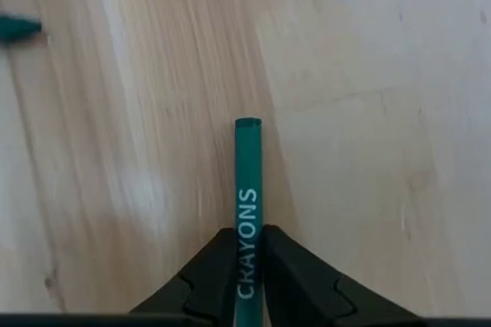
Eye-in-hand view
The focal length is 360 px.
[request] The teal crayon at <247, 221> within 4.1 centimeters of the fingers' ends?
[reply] yes
